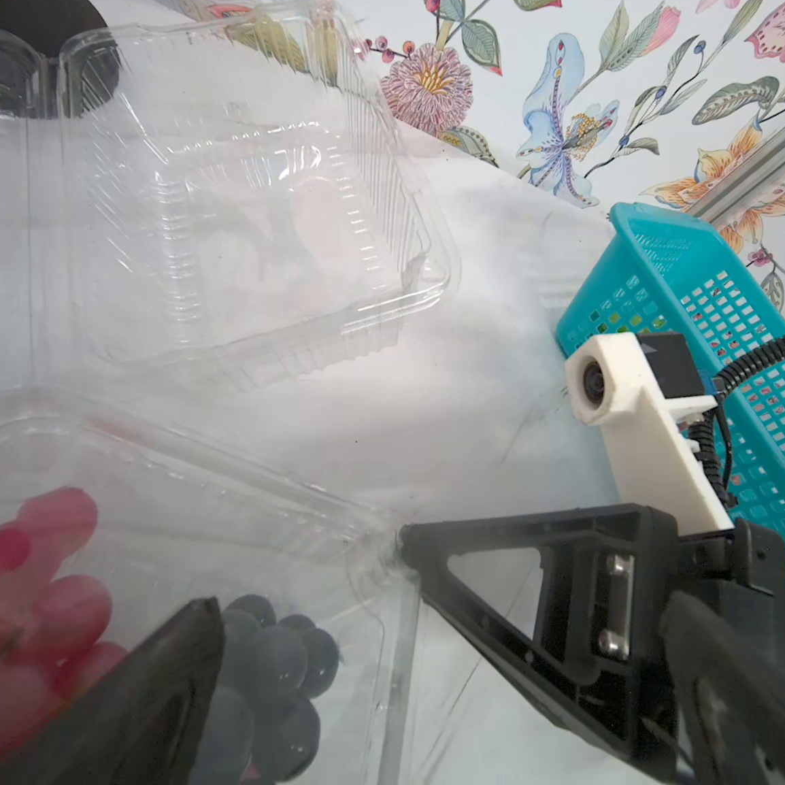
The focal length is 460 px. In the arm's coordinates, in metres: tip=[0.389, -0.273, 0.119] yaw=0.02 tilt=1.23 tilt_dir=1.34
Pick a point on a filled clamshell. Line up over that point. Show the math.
Filled clamshell: at (139, 477)
Going straight down, the gripper lands at: (276, 683)
Gap right in the image ≈ -0.065 m
Gap up in the image ≈ 0.056 m
Image right, in the arm's axes = (cos(yaw), sin(yaw)) = (cos(0.02), sin(0.02)) = (1.000, 0.020)
Image up, in the arm's axes = (-sin(yaw), cos(yaw)) = (-0.020, 1.000)
Move = gap right * image right + gap up * image up = -0.065 * (1.000, 0.020) + 0.056 * (-0.020, 1.000) = (-0.066, 0.055) m
Target = tip + move = (0.389, -0.273) + (-0.066, 0.055) = (0.323, -0.218) m
Length of the move = sqrt((-0.066)^2 + 0.055^2) = 0.086 m
Already lined up (within 0.02 m)? 0.086 >= 0.02, so no
